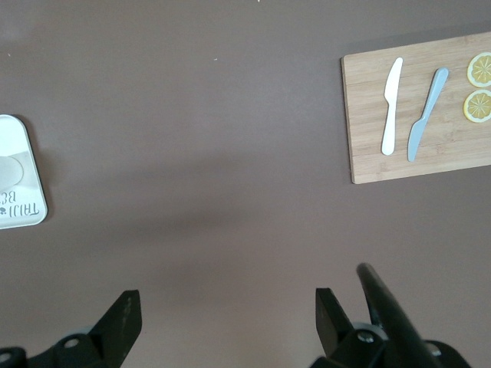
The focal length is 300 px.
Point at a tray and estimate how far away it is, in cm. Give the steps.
Pixel: (19, 153)
Edge pixels: (24, 124), (24, 226)
Span in the image = 226 - 124 = 102 px
True span ≈ 20.8 cm
Depth = focal length * true span / span in the image = 300 * 20.8 / 102 = 61.2 cm
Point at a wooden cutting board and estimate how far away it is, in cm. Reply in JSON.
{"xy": [368, 123], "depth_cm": 54.8}
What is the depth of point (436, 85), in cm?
53.0
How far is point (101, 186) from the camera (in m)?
0.592
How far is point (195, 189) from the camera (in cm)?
59.1
